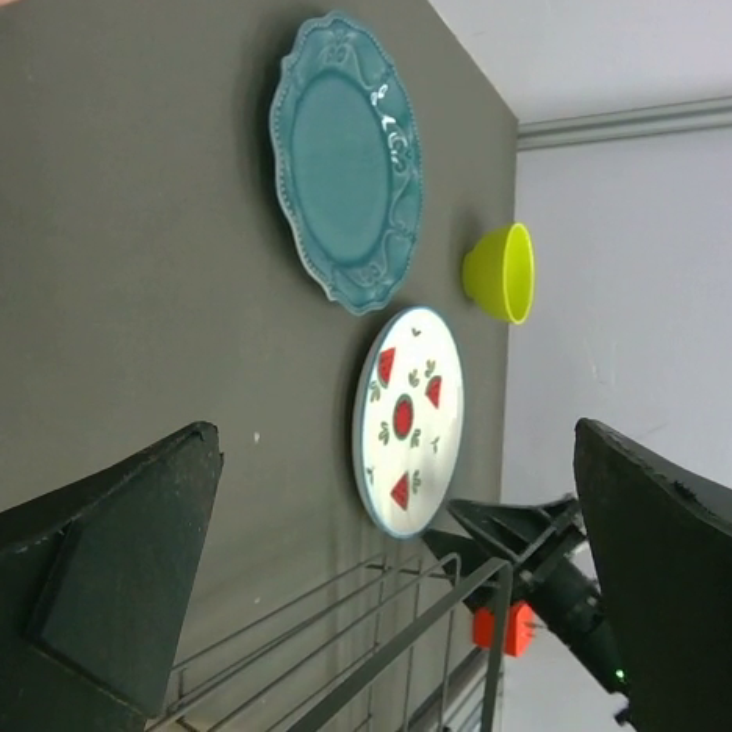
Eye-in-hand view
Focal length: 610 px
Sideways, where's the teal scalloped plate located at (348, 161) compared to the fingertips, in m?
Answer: Best guess: 0.035 m left.
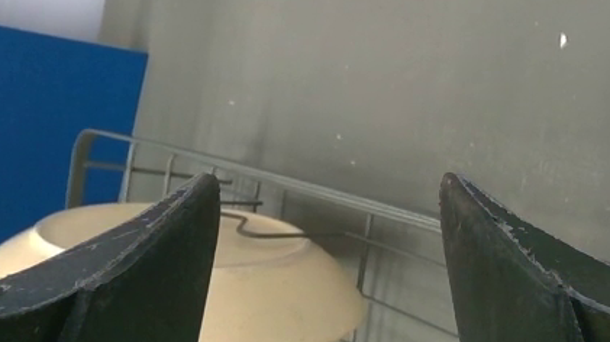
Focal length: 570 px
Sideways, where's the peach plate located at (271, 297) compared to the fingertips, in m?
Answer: Best guess: 0.027 m left.
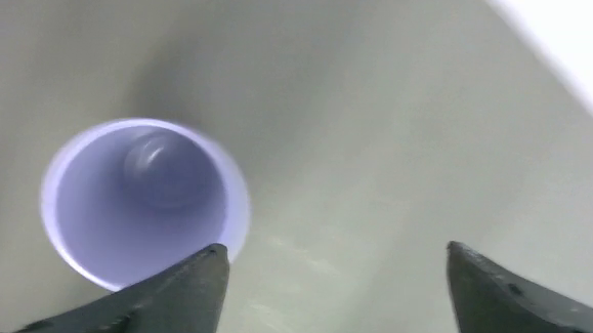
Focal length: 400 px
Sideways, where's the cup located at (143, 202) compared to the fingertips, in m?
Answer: Best guess: 0.136 m left.
